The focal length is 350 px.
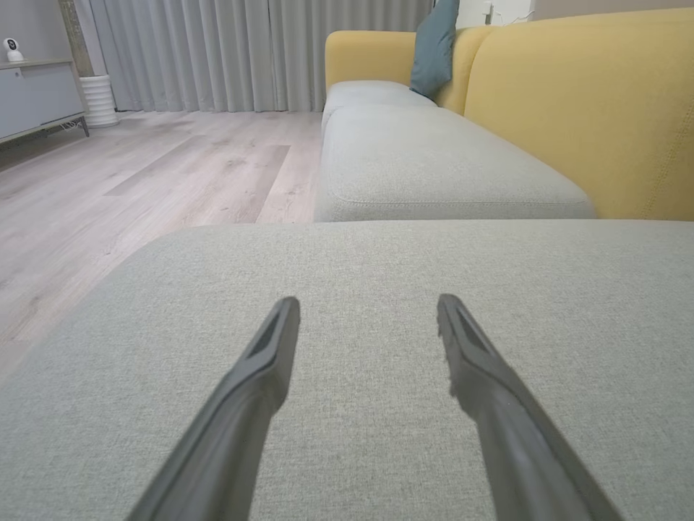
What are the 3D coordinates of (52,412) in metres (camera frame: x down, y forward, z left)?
(0.104, 0.241, 0.203)

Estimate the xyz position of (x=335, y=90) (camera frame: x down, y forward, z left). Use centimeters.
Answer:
(-105.4, 222.7, 7.2)

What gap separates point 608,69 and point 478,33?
1033mm

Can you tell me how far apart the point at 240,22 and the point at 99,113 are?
1.439 m

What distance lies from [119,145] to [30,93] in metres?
0.511

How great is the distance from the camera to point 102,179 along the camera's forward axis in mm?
1798

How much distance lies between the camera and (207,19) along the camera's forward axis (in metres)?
3.220

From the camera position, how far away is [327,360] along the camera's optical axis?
262 mm

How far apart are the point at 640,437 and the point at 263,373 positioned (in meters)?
0.254

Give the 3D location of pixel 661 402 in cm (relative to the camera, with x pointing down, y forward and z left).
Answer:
(9.8, 22.0, -21.6)

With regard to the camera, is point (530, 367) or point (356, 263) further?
point (356, 263)

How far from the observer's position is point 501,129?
3.898ft

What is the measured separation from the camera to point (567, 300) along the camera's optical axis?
31.0cm

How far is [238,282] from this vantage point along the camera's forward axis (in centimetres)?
35.8

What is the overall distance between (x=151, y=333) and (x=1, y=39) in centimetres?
319.6

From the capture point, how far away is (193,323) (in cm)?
30.6

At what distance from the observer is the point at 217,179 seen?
179.3 cm

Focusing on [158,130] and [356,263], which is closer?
[356,263]

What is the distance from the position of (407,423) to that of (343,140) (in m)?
0.894

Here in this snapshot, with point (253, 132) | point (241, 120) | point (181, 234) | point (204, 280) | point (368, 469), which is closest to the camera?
point (368, 469)

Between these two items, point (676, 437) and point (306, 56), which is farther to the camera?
point (306, 56)

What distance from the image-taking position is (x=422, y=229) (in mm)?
469

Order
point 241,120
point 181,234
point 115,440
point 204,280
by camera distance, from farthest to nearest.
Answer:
point 241,120, point 181,234, point 204,280, point 115,440
